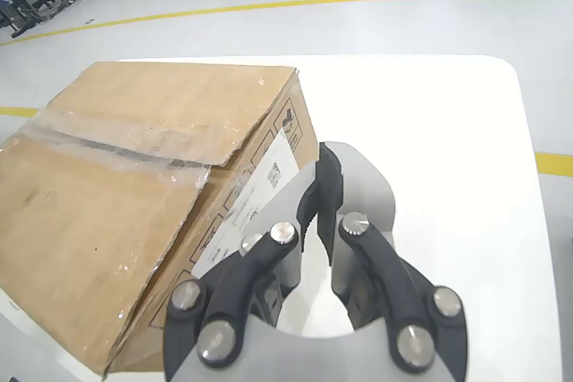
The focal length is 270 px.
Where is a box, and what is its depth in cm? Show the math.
Location: (108, 196)
Opposite edges: (32, 318), (221, 65)
Apparent size = sqrt((221 - 32)**2 + (318 - 65)**2) = 316 px
Actual size ~ 23.4 cm
Distance = focal length * actual size / apparent size = 270 * 23.4 / 316 = 20.0 cm
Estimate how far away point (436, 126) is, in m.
0.369
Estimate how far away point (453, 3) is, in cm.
167.3
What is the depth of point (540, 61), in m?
1.241
